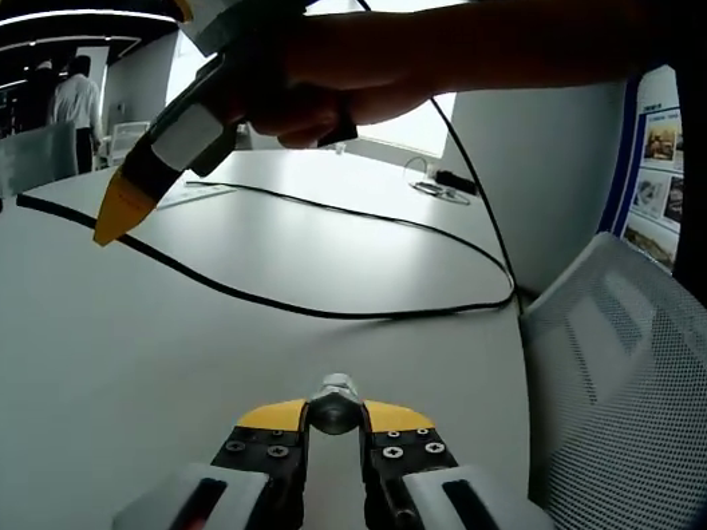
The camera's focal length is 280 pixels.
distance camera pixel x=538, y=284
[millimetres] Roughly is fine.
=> 2154
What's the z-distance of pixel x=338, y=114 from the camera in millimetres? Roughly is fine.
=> 131
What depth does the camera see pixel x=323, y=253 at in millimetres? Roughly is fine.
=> 362
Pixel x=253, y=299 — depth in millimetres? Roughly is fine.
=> 239
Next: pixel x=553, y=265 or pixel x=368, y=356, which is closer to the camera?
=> pixel x=368, y=356
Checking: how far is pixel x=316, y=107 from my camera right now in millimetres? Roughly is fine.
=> 116
